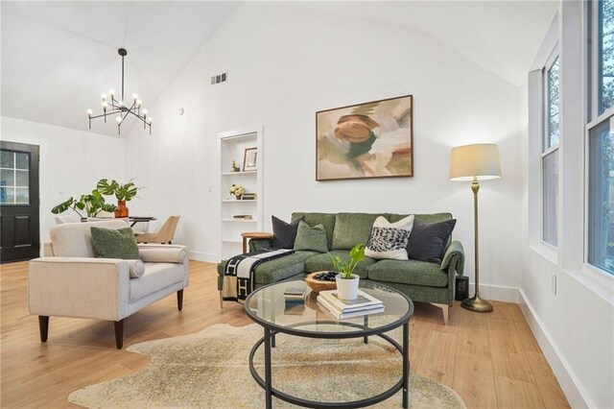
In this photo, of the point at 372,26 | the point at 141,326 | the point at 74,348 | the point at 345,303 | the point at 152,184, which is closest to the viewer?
the point at 345,303

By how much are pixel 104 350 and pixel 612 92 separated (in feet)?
10.8

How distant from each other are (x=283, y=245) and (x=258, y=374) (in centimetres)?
200

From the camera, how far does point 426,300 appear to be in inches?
102

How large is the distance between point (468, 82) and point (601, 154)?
217 centimetres

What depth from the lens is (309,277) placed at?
193 centimetres

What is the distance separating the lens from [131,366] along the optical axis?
6.27 feet

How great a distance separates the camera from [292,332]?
1.34 meters

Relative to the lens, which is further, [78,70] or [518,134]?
[78,70]

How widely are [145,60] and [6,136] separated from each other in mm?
2600

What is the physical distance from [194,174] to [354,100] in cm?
323

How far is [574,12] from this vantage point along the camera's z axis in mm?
1685

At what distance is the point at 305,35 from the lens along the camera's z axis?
4348 millimetres

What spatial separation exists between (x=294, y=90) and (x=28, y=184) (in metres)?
5.00

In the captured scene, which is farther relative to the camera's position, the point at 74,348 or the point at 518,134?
the point at 518,134

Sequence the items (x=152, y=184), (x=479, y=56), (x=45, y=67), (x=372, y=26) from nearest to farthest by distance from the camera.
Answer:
(x=479, y=56) → (x=372, y=26) → (x=45, y=67) → (x=152, y=184)

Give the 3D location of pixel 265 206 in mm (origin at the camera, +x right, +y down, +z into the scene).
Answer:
(-641, 37, 4695)

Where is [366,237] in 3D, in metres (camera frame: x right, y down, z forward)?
(0.66, 0.37, 3.43)

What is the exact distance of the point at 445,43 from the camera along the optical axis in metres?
3.37

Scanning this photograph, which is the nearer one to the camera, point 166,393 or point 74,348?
point 166,393

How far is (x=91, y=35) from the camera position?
458 centimetres

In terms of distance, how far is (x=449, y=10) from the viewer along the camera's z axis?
8.84 feet

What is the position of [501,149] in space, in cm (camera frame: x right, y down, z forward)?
(203, -58, 319)
